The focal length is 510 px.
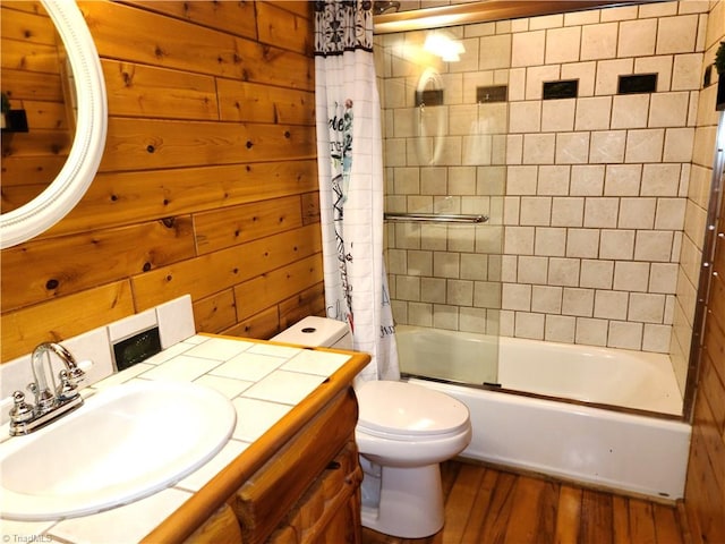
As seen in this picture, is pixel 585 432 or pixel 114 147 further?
pixel 585 432

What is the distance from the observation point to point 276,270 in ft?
6.51

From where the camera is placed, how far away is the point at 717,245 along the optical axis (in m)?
1.74

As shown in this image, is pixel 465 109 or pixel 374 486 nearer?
pixel 374 486

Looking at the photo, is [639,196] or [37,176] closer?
[37,176]

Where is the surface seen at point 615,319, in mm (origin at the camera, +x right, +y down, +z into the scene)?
(1323, 246, 2658)

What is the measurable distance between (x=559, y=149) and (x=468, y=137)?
0.48m

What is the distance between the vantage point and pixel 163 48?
1.41 m

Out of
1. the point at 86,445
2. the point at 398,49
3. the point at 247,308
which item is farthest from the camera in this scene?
the point at 398,49

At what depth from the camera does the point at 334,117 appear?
2080 mm

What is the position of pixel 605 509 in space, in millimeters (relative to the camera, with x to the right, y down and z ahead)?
(960, 938, 2010)

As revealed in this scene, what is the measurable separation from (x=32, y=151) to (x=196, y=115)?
54cm

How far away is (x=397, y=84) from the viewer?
8.09 ft

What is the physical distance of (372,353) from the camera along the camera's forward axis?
7.32 feet

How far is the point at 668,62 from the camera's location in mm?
2322

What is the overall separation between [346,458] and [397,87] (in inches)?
72.2

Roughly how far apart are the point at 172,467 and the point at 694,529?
188cm

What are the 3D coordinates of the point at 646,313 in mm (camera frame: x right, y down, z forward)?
(1444, 210, 2588)

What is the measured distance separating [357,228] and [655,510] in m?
1.62

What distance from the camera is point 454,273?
9.25 feet

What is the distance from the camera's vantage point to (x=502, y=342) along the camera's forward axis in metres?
2.88

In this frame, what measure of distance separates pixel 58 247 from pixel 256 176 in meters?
0.79

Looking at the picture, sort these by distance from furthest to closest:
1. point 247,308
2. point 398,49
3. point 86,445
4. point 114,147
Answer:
point 398,49
point 247,308
point 114,147
point 86,445
